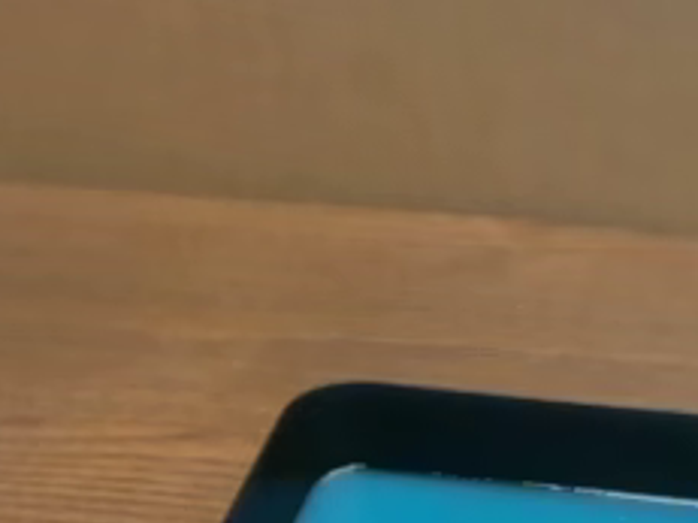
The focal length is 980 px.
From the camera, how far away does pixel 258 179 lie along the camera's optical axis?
2.102ft

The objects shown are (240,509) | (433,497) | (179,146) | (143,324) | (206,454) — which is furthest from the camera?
(179,146)

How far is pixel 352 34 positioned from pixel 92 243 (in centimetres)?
18.9

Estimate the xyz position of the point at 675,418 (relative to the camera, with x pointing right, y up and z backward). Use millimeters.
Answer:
(118, -57, -341)

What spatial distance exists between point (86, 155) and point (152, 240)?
0.102 meters

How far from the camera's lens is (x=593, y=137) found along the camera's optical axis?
575mm

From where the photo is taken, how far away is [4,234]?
608mm

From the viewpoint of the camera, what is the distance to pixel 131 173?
661mm

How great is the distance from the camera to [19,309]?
20.55 inches

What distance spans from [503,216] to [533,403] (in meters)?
0.270

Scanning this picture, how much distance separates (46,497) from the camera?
38.5 cm

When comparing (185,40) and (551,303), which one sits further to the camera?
(185,40)

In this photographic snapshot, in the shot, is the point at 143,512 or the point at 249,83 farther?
the point at 249,83

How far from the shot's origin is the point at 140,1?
609mm

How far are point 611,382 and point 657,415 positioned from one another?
0.094 m

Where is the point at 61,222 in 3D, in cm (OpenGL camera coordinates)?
(-16.4, 2.1, -62.0)

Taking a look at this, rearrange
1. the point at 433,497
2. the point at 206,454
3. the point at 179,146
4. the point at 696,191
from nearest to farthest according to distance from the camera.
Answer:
the point at 433,497 < the point at 206,454 < the point at 696,191 < the point at 179,146

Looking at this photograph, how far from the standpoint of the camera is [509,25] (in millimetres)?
561

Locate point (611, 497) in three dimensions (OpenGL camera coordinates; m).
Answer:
(0.099, -0.089, -0.354)

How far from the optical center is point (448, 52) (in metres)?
0.576

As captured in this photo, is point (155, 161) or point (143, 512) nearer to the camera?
point (143, 512)

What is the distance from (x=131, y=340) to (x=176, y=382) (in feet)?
0.155

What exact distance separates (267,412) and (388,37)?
252 millimetres
